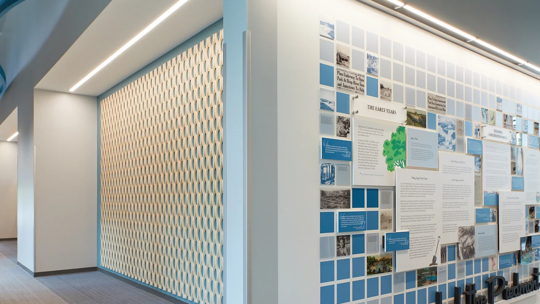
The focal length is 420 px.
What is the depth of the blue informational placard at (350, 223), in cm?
290.4
